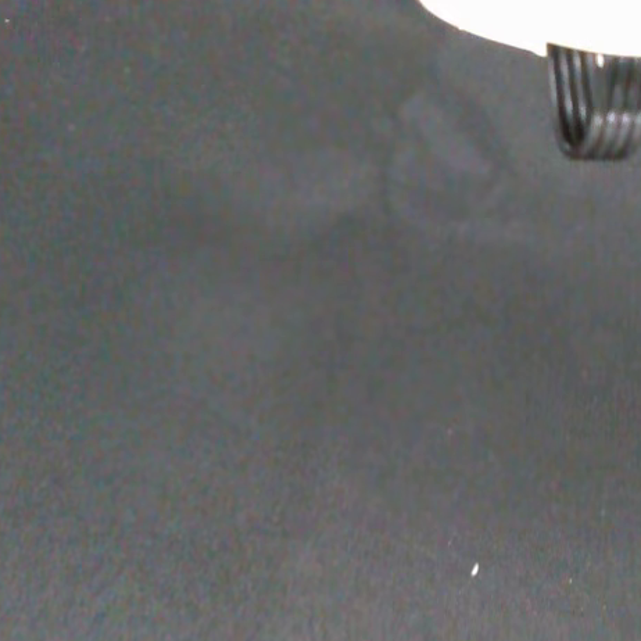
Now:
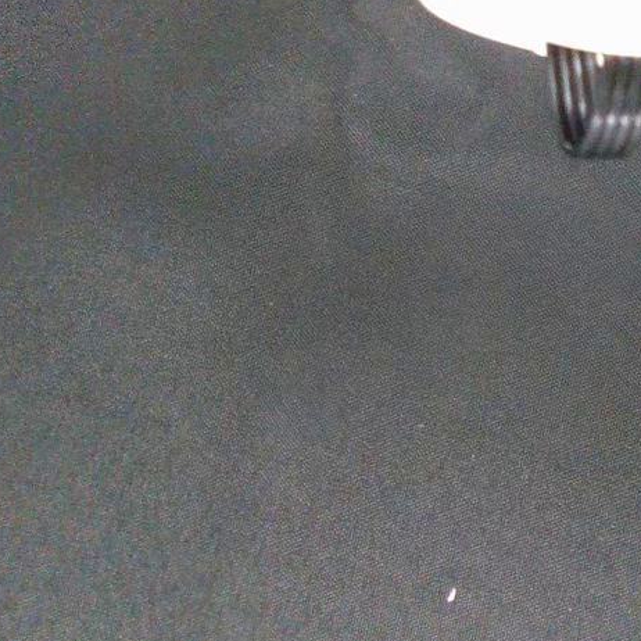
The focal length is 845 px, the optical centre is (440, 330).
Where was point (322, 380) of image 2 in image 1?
[370, 396]
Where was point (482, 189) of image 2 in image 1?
[495, 246]
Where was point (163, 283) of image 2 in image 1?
[243, 319]
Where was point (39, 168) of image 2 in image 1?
[146, 228]
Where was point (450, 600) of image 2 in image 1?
[473, 574]
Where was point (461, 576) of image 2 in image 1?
[482, 554]
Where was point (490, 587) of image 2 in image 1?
[506, 563]
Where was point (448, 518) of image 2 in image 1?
[472, 506]
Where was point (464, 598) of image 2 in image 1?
[485, 572]
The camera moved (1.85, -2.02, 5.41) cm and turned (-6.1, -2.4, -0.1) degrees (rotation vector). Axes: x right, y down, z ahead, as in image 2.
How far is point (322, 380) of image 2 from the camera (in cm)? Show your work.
Same point in image 1: (370, 396)
Lens distortion: small
With the camera's turn undone = (370, 396) rotated by (6.1, 2.4, 0.1) degrees = (406, 306)
Shift in x = 406 − 322 = 84 px
Pixels from centre = 406 − 440 = -34 px
Depth = (focal length × move right − pixels from centre × move ahead) ÷ shift = (845 × 1.85 − (-34) × 5.41) ÷ 84 = (1563.25 − (-183.94)) ÷ 84 = 1747.19 ÷ 84 = 20.8 cm
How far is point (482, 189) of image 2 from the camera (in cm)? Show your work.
Same point in image 1: (495, 246)
Lens distortion: small
With the camera's turn undone = (495, 246) rotated by (6.1, 2.4, 0.1) degrees = (532, 153)
Shift in x = 532 − 482 = 50 px
Pixels from centre = 532 − 440 = 92 px
Depth = (focal length × move right − pixels from centre × move ahead) ÷ shift = (845 × 1.85 − 92 × 5.41) ÷ 50 = (1563.25 − 497.72) ÷ 50 = 1065.53 ÷ 50 = 21.3 cm
